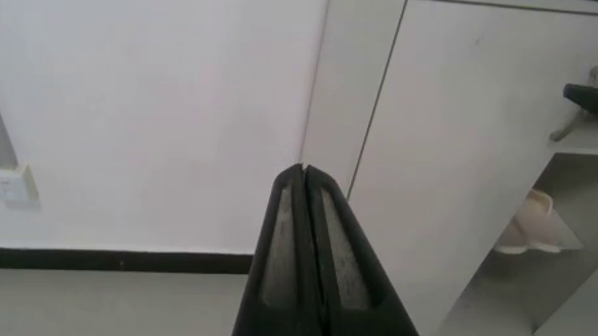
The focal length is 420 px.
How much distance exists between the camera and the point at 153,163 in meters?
0.716

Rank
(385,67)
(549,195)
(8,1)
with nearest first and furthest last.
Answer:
(385,67) < (8,1) < (549,195)

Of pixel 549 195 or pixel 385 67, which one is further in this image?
pixel 549 195

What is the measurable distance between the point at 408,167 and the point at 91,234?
24.87 inches

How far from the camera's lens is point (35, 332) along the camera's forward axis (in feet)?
2.410

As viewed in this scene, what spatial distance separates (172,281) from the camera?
2.820 ft

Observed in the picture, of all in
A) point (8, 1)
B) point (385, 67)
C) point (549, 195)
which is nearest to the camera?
point (385, 67)

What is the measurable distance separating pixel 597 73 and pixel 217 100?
18.81 inches

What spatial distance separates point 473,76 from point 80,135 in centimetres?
57.8

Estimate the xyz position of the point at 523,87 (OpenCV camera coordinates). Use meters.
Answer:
(0.217, -0.078, 0.430)

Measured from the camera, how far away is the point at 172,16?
0.585 metres

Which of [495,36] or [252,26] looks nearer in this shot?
[495,36]

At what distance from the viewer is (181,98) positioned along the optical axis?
65.6 centimetres

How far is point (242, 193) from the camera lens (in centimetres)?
78.0

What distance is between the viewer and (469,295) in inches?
32.86

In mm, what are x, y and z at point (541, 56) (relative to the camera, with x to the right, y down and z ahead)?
(223, -103, 412)

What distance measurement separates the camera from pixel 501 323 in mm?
803

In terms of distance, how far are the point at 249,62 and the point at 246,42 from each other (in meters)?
0.031

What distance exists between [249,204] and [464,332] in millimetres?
463

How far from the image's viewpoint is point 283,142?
72.7 cm

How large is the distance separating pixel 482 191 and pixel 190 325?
59.0 cm

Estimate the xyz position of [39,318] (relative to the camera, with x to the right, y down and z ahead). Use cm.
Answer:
(-49.9, 28.8, 75.5)
